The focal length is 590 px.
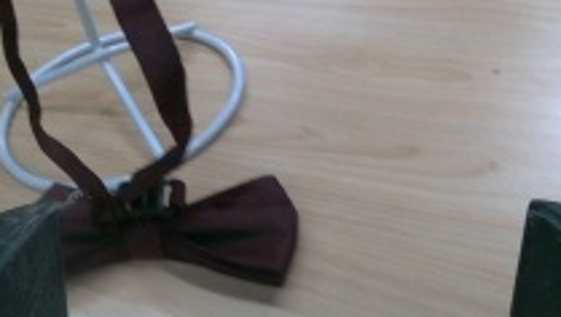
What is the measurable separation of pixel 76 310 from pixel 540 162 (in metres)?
0.198

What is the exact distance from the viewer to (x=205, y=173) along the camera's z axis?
10.53 inches

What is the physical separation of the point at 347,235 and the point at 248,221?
4.0 centimetres

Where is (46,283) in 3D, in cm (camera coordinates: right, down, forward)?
(-3.7, 2.0, 8.9)

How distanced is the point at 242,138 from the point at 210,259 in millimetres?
78

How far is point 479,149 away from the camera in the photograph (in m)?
0.257

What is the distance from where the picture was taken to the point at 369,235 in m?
0.231

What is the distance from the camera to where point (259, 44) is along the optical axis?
339 mm

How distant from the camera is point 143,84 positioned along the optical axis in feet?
1.067

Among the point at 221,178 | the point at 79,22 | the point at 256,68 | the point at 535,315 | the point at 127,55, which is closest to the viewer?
the point at 535,315

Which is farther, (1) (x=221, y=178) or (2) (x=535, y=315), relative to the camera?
(1) (x=221, y=178)

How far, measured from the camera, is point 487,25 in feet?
1.059

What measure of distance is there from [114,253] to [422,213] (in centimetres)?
12.7

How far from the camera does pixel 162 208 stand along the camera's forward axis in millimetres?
230

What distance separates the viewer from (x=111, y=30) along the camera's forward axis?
0.374 metres

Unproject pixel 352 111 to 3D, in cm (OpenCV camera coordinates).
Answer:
(3.4, -2.2, 28.6)

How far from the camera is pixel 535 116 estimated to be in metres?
0.268

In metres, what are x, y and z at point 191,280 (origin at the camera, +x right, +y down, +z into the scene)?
(-0.035, 0.048, 0.225)

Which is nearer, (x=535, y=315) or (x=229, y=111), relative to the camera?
(x=535, y=315)

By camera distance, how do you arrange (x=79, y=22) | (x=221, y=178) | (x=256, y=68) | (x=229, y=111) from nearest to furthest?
(x=221, y=178) < (x=229, y=111) < (x=256, y=68) < (x=79, y=22)

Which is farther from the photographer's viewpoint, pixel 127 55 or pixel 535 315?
pixel 127 55

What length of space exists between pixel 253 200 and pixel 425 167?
7.6cm

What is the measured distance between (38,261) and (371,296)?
0.147 m
